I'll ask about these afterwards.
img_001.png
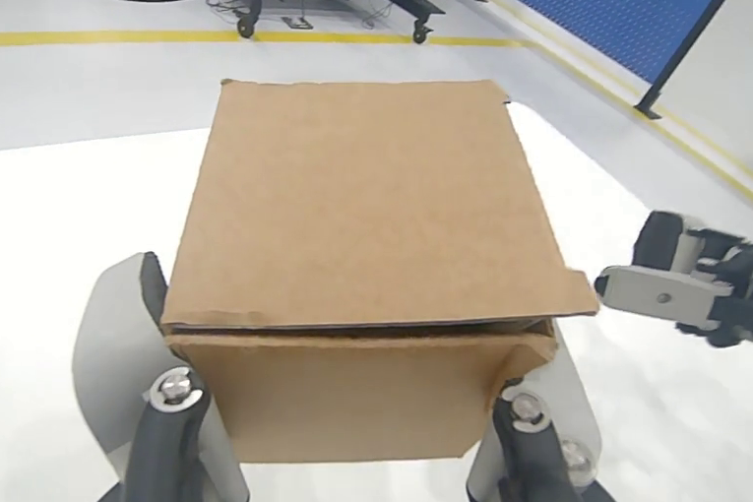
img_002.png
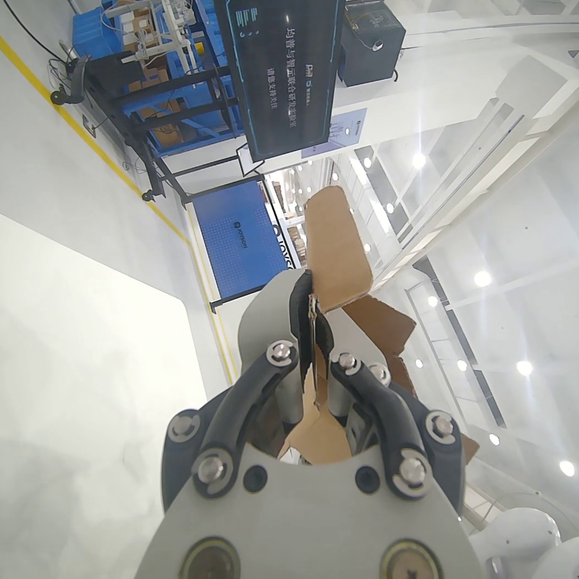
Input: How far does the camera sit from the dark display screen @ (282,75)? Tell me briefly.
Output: 1802 millimetres.
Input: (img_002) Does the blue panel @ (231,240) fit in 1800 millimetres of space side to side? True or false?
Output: true
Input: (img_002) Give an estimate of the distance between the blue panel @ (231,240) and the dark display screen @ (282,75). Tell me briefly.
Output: Roughly 1900 millimetres in a straight line.
